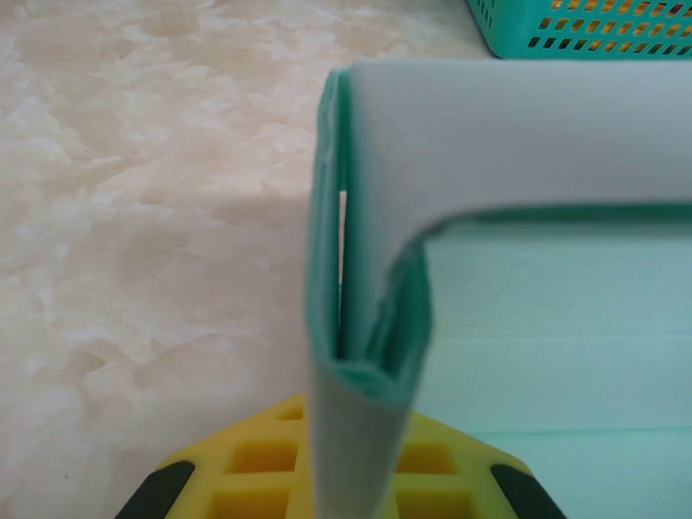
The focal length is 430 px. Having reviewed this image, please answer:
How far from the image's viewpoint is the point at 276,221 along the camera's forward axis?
0.197m

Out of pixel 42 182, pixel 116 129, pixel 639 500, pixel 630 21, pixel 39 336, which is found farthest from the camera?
pixel 630 21

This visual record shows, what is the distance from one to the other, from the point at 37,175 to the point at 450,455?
0.732 ft

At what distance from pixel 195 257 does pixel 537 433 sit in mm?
147

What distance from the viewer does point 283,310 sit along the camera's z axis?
17.1cm

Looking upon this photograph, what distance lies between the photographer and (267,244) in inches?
7.45

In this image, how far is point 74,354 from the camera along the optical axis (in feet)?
0.506

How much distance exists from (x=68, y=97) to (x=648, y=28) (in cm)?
35.2

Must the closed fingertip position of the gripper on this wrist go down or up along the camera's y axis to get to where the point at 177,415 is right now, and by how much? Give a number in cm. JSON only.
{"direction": "down", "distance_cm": 1.8}

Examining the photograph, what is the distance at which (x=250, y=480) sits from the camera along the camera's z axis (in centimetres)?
5.8

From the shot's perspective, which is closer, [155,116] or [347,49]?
[155,116]

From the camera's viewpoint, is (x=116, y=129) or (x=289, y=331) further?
(x=116, y=129)

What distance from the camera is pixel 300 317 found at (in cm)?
16.9

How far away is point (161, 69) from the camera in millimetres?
258

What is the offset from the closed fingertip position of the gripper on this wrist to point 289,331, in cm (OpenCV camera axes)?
(-2.0, -0.8, 7.3)

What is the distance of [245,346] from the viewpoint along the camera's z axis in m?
0.161

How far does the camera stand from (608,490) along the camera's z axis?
5.35 inches

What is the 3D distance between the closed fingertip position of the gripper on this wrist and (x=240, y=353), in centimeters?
7.6

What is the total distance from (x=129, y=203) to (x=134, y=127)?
0.183ft

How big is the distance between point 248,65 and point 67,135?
0.113 metres

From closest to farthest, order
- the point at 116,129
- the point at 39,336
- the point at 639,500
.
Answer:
the point at 639,500, the point at 39,336, the point at 116,129

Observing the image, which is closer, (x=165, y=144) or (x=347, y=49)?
(x=165, y=144)

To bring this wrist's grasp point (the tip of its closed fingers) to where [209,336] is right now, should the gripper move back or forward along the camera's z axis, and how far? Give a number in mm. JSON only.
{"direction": "forward", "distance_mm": 69}

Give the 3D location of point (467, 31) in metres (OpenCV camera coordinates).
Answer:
(0.096, -0.172, 0.314)

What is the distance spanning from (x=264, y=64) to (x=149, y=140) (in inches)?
3.67

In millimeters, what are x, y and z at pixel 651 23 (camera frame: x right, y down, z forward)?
(193, -148, 261)

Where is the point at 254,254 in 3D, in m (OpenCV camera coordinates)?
(-0.037, -0.004, 0.186)
